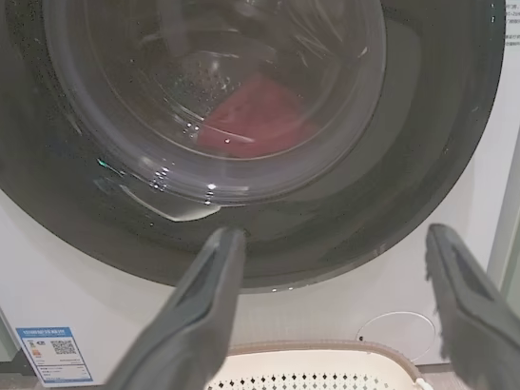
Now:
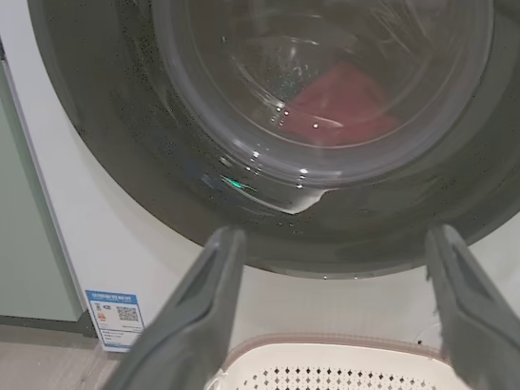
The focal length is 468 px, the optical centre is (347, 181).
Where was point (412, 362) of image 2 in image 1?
[355, 359]
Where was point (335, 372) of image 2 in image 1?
[279, 378]
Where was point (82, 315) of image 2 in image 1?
[16, 354]
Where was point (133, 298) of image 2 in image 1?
[67, 330]
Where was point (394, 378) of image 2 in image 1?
[337, 376]
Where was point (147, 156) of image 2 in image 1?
[61, 186]
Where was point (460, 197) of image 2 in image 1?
[376, 195]
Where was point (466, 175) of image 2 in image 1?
[378, 174]
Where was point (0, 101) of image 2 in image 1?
out of view
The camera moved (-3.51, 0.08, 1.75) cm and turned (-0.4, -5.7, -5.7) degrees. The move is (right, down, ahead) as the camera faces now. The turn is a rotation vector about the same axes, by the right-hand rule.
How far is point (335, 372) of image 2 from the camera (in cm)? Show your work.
Match in image 1: (279, 378)
Lens distortion: small
Without the rotation = (279, 378) rotated by (0.4, 5.7, 5.7) degrees = (307, 367)
Parallax in x = 307 − 335 = -28 px
Pixels from centre = 307 − 347 = -40 px
Depth = (focal length × move right − pixels from centre × move ahead) ÷ parallax = (468 × (-3.51) − (-40) × 1.75) ÷ (-28) = (-1642.68 − (-70)) ÷ (-28) = -1572.68 ÷ (-28) = 56.2 cm
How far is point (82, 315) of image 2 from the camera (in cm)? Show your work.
Match in image 1: (16, 354)
Lens distortion: too large to triangulate
Depth by eye ≈ 64.5 cm
